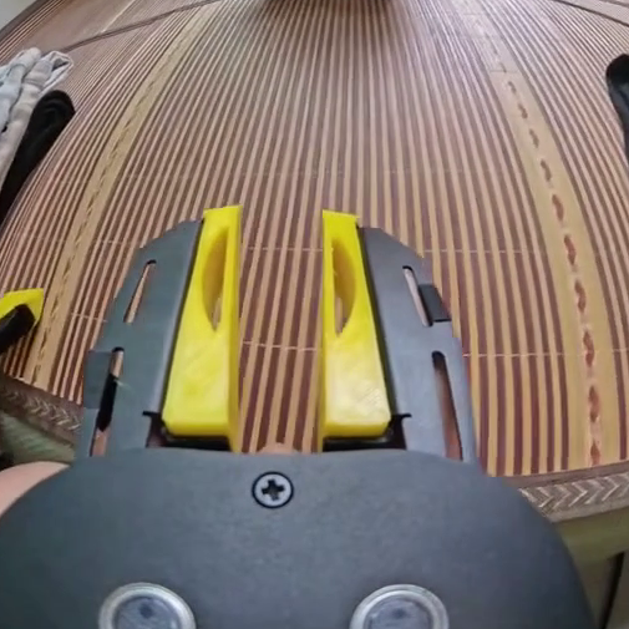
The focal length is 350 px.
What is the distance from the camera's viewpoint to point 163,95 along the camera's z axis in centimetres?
36.4

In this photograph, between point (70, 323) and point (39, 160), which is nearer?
point (70, 323)

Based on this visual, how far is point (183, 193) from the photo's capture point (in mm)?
302

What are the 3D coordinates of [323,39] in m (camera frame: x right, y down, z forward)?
(0.018, -0.363, 0.370)

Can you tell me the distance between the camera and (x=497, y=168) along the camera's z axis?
266 mm

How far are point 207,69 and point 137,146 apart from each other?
0.16m

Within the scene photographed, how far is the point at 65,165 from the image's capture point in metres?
0.35

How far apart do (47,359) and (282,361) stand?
0.22 metres

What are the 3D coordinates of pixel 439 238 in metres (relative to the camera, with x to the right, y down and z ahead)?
(0.096, -0.054, 0.254)

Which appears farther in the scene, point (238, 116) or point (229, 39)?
point (229, 39)

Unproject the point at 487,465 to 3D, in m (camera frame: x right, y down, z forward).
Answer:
(0.108, 0.100, 0.202)

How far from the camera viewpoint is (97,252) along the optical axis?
29.3cm

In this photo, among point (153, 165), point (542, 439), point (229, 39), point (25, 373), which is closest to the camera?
point (542, 439)

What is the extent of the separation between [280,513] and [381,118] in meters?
0.35

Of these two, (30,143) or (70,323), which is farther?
(30,143)

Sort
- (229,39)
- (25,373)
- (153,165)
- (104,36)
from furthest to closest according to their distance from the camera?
(104,36) > (229,39) > (153,165) > (25,373)

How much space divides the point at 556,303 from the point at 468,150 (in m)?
0.16

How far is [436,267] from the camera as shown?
0.812ft

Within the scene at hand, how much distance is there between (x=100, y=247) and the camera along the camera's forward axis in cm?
29.5

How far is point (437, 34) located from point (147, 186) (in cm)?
41.6

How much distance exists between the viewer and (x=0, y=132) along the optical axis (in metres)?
0.28

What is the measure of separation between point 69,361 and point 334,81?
1.307ft

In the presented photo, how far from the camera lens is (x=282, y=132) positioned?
31.4 cm
